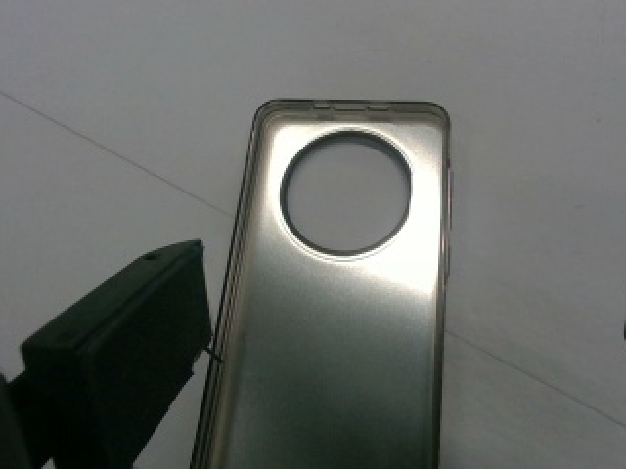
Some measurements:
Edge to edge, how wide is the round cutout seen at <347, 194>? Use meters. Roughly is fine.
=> Best guess: 0.05 meters.
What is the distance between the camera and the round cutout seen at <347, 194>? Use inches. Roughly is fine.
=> It's 7 inches away.
